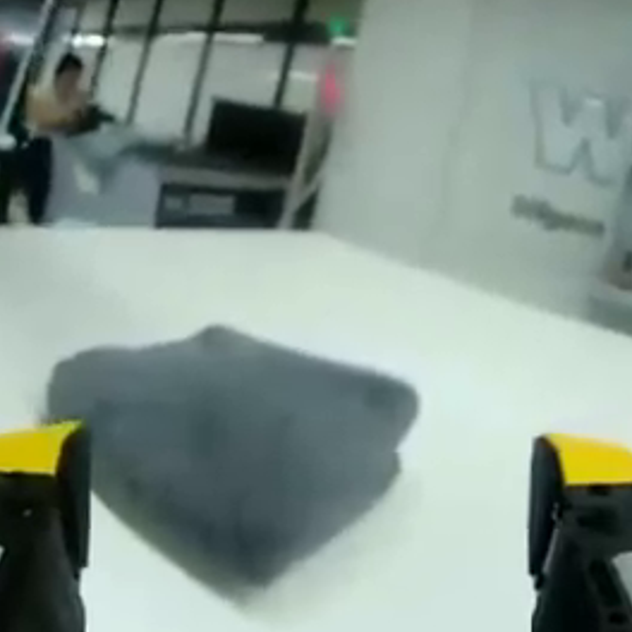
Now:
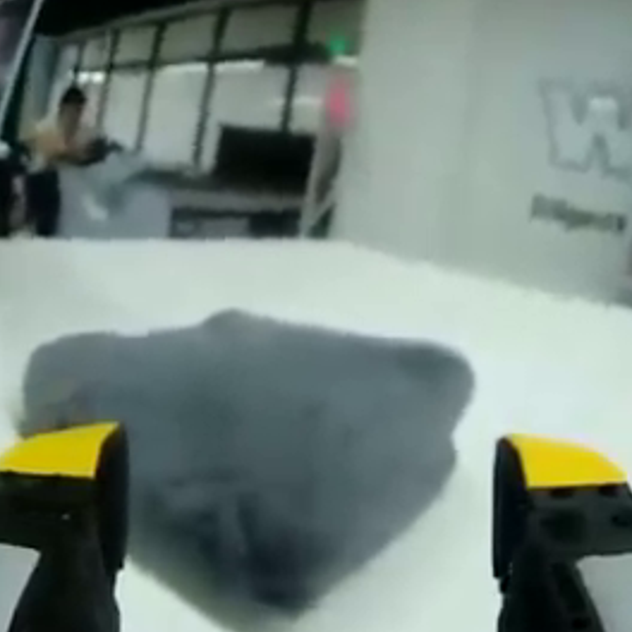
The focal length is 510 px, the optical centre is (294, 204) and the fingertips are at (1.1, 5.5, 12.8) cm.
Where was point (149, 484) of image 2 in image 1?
[160, 483]
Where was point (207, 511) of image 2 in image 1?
[205, 503]
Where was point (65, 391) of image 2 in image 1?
[85, 403]
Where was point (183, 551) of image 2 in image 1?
[187, 539]
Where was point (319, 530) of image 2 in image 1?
[287, 523]
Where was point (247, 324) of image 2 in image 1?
[232, 339]
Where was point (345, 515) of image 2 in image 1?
[307, 513]
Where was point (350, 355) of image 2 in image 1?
[318, 376]
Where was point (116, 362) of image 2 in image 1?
[121, 374]
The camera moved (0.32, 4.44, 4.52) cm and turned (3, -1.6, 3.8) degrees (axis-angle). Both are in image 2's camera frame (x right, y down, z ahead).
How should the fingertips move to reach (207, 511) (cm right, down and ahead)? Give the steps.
Same point in image 1: (205, 503)
Lens distortion: too large to triangulate
Depth by eye ≈ 15.1 cm
Right of the camera ≈ -3.0 cm
Down from the camera ≈ 10.6 cm
From the fingertips = (right, down, depth) - fingertips = (-3.0, 10.6, 15.1) - (1.1, 5.5, 12.8) = (-4.1, 5.1, 2.3) cm
Would closing now pinch that exact spot? no
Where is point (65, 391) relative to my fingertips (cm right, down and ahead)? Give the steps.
Same point in image 1: (85, 403)
Lens distortion: too large to triangulate
Depth by eye ≈ 21.3 cm
Right of the camera ≈ -10.9 cm
Down from the camera ≈ 8.9 cm
From the fingertips = (right, down, depth) - fingertips = (-10.9, 8.9, 21.3) - (1.1, 5.5, 12.8) = (-12.0, 3.4, 8.5) cm
Would closing now pinch that exact spot? no
